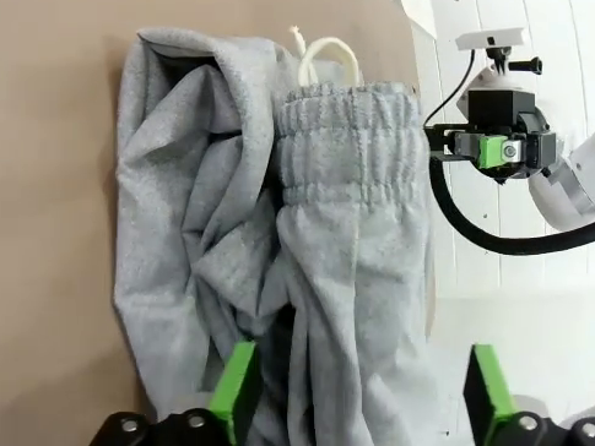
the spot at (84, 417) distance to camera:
126 mm.
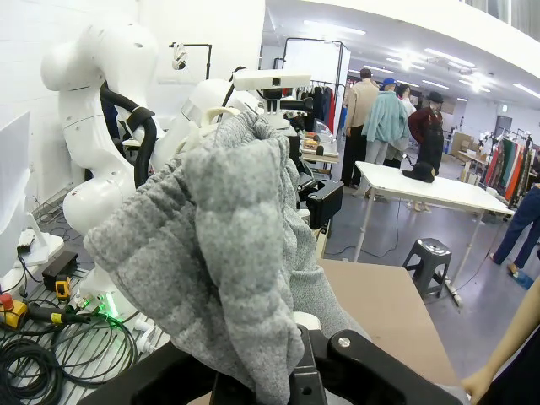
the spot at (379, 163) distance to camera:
3946 mm.
